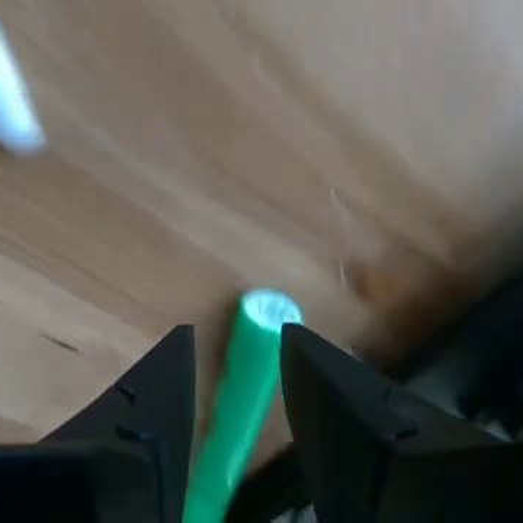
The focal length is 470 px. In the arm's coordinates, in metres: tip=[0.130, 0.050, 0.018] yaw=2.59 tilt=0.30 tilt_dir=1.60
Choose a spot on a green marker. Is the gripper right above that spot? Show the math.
Green marker: at (236, 391)
Going straight down, the gripper lands at: (209, 252)
Error right in the picture ≈ 0.008 m
Error up in the picture ≈ -0.051 m
Picture right, in the arm's axes = (cos(yaw), sin(yaw)) = (cos(2.59), sin(2.59)) = (-0.852, 0.524)
Picture up, in the arm's axes = (-sin(yaw), cos(yaw)) = (-0.524, -0.852)
Move = error right · picture right + error up · picture up = 0.008 · (-0.852, 0.524) + (-0.051) · (-0.524, -0.852) = (0.020, 0.048) m
New position = tip + move = (0.130, 0.050) + (0.020, 0.048) = (0.150, 0.098) m
Length of the move = √(0.020² + 0.048²) = 0.052 m
Lined up (within 0.02 m)? 0.052 ≥ 0.02, so no
